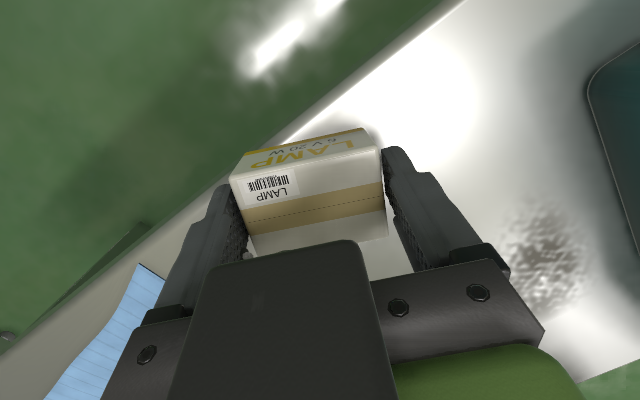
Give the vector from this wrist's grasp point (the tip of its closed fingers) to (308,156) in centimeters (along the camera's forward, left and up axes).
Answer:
(-2.4, 0.1, 1.3)

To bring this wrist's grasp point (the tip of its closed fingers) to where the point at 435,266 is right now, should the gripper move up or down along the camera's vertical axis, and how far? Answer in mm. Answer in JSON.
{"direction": "down", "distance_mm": 27}

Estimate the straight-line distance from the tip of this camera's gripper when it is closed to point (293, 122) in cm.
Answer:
3.9

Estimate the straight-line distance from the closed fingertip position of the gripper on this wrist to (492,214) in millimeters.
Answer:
124

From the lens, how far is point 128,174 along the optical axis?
0.642m

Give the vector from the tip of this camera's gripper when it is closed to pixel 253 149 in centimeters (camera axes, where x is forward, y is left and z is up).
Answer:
(2.3, 3.7, 2.4)

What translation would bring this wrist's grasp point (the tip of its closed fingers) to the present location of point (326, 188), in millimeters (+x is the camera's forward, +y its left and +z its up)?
(-22, -8, -2)

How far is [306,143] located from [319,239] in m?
0.051

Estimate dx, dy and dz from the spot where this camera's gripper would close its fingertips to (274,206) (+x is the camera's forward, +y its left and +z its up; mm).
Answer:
(-19, 17, -10)

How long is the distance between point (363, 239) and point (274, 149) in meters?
0.068

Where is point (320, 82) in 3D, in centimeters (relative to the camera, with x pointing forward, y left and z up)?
(57.2, -0.1, 23.1)

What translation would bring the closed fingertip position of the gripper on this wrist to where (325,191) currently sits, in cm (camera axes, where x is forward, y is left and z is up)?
(-2.1, -0.7, -0.3)

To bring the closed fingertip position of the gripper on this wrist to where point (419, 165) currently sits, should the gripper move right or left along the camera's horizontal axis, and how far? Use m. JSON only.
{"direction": "right", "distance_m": 0.064}

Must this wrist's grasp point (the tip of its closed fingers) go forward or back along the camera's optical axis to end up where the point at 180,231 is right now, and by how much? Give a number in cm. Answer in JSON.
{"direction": "forward", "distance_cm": 3.2}

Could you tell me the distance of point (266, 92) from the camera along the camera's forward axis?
577mm

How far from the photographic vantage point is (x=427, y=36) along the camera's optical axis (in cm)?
14.5

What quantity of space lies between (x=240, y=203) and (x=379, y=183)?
0.066m

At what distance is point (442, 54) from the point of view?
0.149 meters

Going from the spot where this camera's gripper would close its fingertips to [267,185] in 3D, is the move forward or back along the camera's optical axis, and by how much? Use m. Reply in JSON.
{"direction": "back", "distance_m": 0.024}

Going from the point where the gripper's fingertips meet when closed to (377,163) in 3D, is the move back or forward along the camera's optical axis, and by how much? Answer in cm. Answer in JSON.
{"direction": "back", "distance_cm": 2.6}
